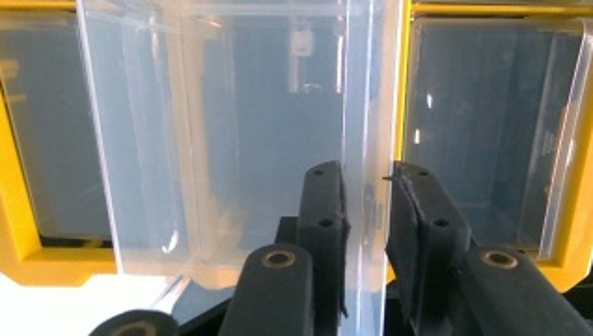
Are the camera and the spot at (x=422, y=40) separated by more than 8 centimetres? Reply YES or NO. YES.
